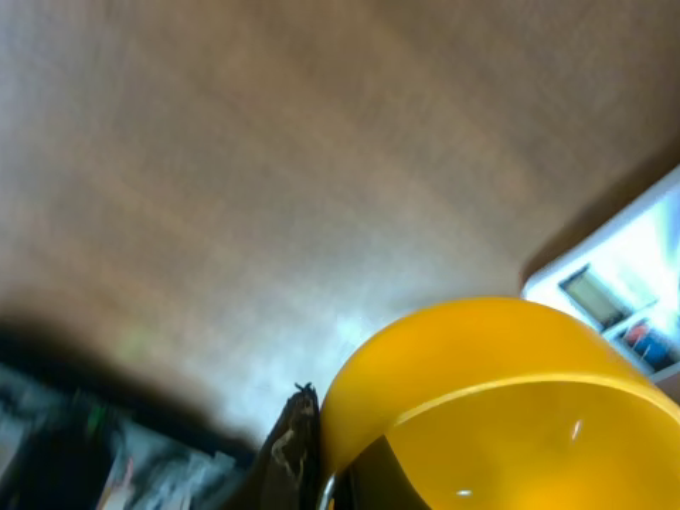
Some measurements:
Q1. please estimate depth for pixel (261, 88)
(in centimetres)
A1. 24.6 cm

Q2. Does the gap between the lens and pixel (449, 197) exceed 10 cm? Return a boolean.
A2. true

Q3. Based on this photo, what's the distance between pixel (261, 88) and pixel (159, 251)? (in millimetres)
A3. 122 mm

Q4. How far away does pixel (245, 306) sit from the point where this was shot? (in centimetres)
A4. 31.9 cm

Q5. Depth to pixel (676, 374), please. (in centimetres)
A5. 38.7 cm

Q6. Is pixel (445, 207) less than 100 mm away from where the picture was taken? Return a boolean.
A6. false

